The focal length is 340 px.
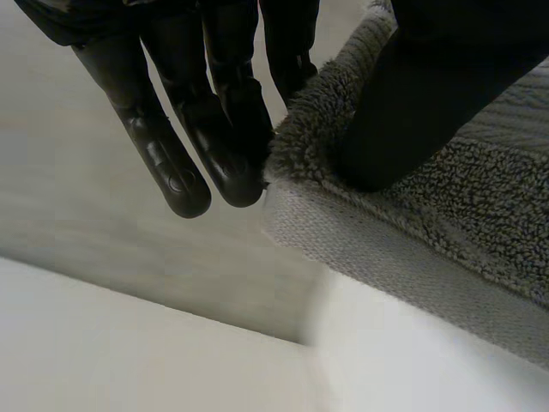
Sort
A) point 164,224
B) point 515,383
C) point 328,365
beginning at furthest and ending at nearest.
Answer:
point 164,224, point 328,365, point 515,383

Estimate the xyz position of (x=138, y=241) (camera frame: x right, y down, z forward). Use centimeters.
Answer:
(-23.6, 5.6, 57.9)

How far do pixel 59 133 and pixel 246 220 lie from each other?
0.332m

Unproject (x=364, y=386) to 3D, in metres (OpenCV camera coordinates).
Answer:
(0.102, 0.205, 0.386)

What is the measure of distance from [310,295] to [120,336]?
1.081 feet

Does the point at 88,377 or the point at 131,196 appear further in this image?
the point at 131,196

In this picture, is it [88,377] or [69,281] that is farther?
[69,281]

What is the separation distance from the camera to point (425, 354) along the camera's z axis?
1.033 ft

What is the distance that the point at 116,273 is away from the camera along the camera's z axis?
581 mm

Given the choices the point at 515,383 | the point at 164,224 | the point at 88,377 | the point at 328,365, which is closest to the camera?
the point at 515,383

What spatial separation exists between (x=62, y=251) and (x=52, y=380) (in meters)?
0.242

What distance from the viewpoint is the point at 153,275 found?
59.2 centimetres

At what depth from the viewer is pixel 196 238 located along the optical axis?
1.948 feet

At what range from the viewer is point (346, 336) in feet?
1.518

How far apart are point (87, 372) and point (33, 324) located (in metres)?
0.111

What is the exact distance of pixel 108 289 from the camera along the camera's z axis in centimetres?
57.4

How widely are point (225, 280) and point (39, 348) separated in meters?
0.287

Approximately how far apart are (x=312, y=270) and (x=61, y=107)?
1.659ft

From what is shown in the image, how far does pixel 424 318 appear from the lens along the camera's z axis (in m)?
0.333

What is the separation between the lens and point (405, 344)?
347mm

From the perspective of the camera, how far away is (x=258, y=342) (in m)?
0.593

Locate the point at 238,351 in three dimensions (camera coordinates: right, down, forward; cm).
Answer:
(-6.0, 23.0, 54.1)

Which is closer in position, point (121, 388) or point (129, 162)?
point (121, 388)
